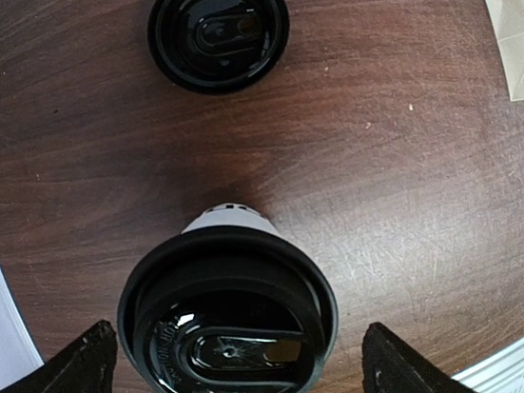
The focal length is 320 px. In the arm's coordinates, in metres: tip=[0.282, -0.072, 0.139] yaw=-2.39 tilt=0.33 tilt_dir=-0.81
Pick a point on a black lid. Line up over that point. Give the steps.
Black lid: pixel (219, 26)
Spot straight below the gripper: (239, 333)
Error right in the image ~ -0.015 m
Error up in the image ~ 0.144 m
Image right, in the arm's axes = (cos(yaw), sin(yaw)) = (cos(-2.39), sin(-2.39)) = (-0.731, -0.683)
Image up, in the arm's axes = (-sin(yaw), cos(yaw)) = (0.683, -0.731)
Move = error right * image right + error up * image up = -0.015 * (-0.731, -0.683) + 0.144 * (0.683, -0.731) = (0.109, -0.095) m
New position = tip + move = (0.282, -0.072) + (0.109, -0.095) = (0.391, -0.167) m
Length of the move = sqrt(0.109**2 + (-0.095)**2) = 0.145 m
Lined up before the move (within 0.02 m)? 0.145 >= 0.02, so no
